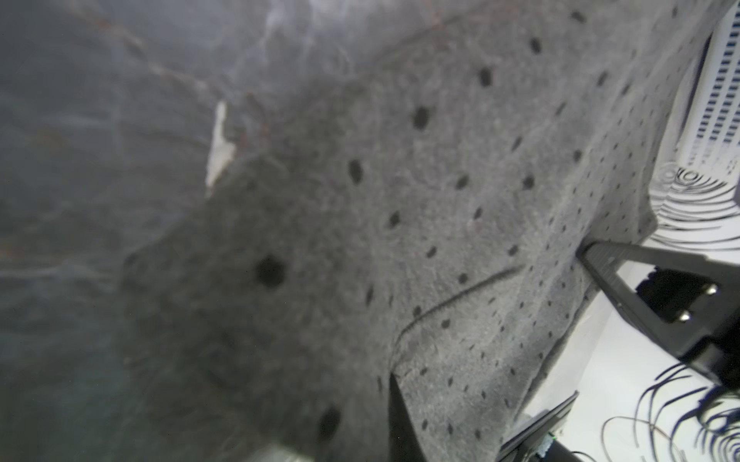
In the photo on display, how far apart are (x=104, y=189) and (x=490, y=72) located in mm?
93

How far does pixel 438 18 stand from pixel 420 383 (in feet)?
0.420

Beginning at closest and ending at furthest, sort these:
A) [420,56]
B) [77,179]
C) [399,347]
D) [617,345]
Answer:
[77,179]
[420,56]
[399,347]
[617,345]

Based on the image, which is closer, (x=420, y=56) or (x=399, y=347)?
(x=420, y=56)

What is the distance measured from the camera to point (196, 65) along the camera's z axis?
47 mm

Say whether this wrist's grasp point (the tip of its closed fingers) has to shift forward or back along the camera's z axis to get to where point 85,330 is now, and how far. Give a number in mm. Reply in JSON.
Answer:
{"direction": "back", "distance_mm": 46}

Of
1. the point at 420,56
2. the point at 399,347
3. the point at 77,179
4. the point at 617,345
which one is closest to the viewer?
the point at 77,179

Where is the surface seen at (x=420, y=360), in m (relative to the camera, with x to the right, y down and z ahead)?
(0.023, 0.053, 0.114)

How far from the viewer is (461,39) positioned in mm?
67

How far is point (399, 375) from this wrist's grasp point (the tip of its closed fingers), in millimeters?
19

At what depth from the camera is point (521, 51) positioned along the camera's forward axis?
7.6cm

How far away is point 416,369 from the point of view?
0.113 metres

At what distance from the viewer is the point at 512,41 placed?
7.4 centimetres

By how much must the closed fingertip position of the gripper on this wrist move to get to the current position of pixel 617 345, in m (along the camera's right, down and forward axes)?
(0.525, 0.171, 0.447)

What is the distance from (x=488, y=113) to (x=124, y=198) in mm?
91

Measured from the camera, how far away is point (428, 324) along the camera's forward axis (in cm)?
10.9

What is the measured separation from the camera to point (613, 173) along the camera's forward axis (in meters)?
0.187

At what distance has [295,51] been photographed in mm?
54

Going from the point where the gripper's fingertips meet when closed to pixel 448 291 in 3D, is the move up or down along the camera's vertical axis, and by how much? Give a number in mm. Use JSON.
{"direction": "up", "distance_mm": 27}

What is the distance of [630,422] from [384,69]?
80.5 cm

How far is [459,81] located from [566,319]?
238 millimetres

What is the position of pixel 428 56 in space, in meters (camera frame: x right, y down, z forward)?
(0.015, -0.041, 0.065)

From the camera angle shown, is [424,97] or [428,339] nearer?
[424,97]

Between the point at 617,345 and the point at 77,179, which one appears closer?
the point at 77,179

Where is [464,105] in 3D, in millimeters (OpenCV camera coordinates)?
(27, -34, 73)

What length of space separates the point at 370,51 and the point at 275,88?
0.024 m

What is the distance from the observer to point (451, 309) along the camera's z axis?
114 millimetres
